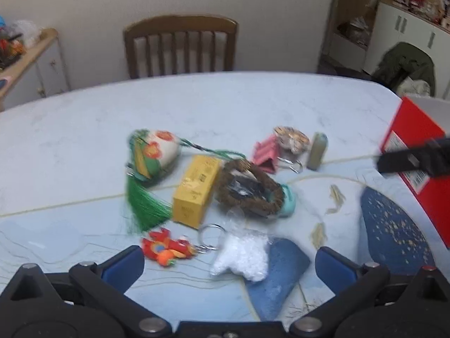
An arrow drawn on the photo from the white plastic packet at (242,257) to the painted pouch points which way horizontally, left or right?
left

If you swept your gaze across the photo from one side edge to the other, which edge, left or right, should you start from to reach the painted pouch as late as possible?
right

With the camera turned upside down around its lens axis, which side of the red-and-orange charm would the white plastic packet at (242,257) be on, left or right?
left

